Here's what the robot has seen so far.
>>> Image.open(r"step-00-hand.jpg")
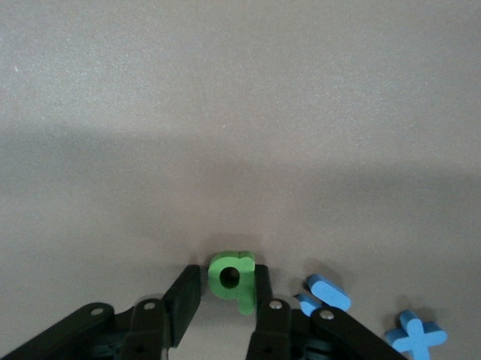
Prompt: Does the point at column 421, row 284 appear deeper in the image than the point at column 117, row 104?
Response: yes

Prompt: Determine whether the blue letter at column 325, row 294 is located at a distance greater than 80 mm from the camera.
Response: yes

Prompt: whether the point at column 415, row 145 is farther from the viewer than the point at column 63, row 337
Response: yes

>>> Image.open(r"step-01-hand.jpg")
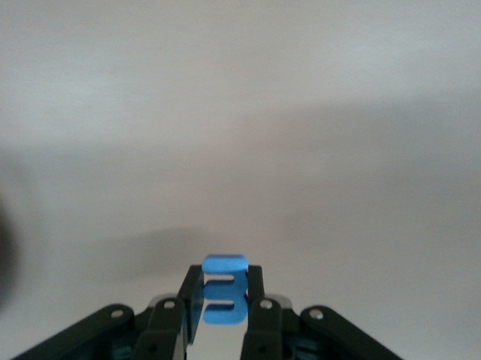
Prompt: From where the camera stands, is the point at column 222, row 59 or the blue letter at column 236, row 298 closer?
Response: the blue letter at column 236, row 298

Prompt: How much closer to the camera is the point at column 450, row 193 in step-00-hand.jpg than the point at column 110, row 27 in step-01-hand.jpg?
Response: 50 mm

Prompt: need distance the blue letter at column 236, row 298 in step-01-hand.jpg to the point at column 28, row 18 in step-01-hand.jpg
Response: approximately 232 mm

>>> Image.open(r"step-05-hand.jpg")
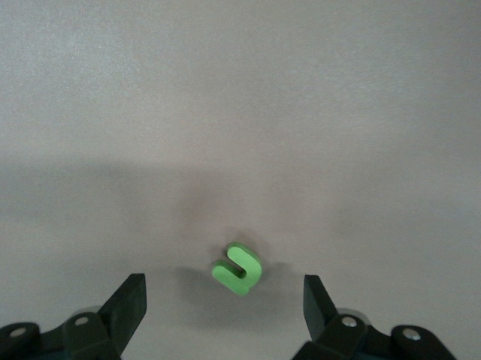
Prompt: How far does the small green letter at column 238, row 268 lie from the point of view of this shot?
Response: approximately 168 mm

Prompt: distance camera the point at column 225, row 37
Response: approximately 151 mm

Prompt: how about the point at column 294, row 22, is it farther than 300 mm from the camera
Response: no

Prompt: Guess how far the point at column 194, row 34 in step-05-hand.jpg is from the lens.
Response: approximately 150 mm

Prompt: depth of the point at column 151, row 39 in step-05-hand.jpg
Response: approximately 151 mm

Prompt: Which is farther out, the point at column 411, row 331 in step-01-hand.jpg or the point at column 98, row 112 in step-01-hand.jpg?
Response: the point at column 411, row 331 in step-01-hand.jpg

